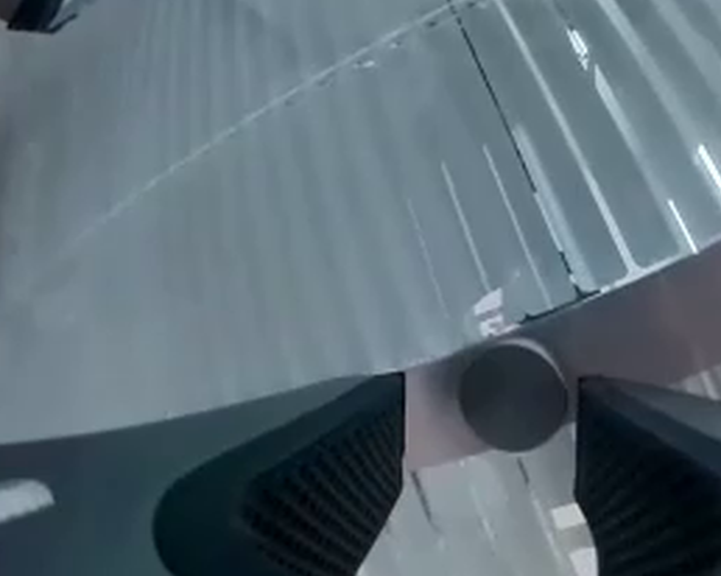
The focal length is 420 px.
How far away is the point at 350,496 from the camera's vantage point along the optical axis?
92 mm

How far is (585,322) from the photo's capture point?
0.11m

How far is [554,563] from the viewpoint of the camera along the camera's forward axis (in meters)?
0.12

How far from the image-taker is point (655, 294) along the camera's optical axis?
0.345ft

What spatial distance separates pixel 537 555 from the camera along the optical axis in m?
0.12

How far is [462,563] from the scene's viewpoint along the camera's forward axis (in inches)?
5.39

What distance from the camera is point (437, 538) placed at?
0.464 feet

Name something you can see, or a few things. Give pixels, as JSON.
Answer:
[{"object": "small round knob", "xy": [512, 395]}]

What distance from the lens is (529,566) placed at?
12.6 centimetres

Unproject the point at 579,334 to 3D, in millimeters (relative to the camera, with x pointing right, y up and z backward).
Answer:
(63, -16, -114)
